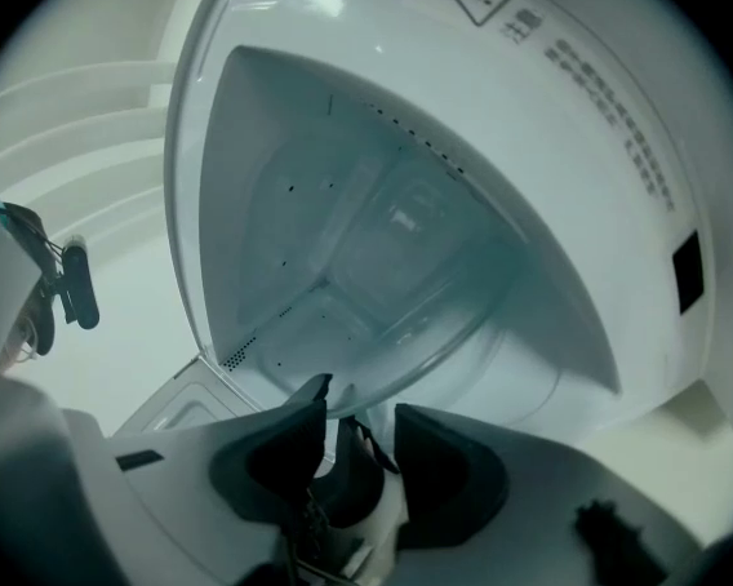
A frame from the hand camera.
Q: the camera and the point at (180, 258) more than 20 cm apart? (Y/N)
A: N
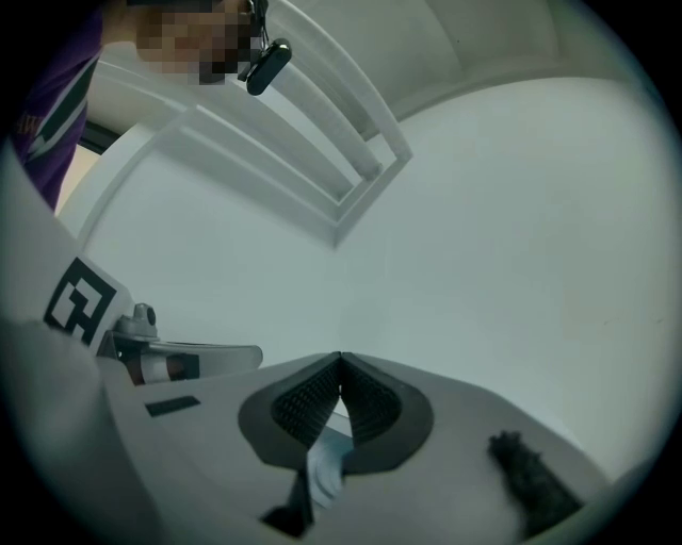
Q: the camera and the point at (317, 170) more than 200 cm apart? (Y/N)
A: N
